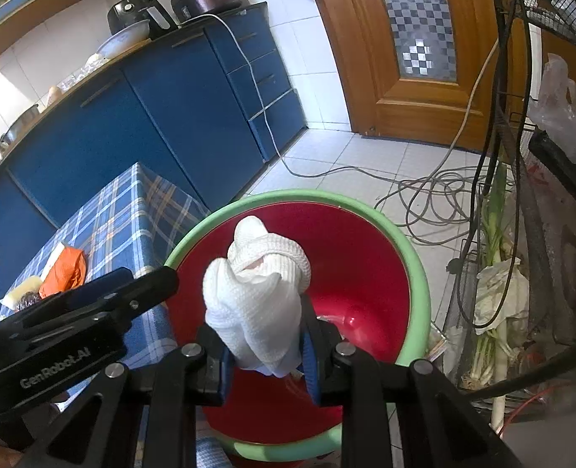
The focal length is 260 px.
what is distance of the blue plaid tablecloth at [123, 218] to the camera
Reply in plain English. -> Along the camera's viewing axis, the blue plaid tablecloth at [123, 218] is 0.299 meters out.
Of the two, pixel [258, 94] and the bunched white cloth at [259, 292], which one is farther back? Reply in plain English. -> Between pixel [258, 94] and the bunched white cloth at [259, 292], the more distant from the lens is pixel [258, 94].
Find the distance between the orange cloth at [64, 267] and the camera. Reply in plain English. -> The depth of the orange cloth at [64, 267] is 0.241 meters.
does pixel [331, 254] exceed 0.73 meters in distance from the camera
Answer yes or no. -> No.
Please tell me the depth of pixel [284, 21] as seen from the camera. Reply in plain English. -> From the viewpoint of this photo, pixel [284, 21] is 0.917 meters away.
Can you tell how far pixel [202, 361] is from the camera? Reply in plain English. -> Pixel [202, 361] sits 0.074 meters from the camera.
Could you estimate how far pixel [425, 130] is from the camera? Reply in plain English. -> The scene depth at pixel [425, 130] is 0.981 meters.
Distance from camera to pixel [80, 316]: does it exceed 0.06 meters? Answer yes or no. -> Yes.
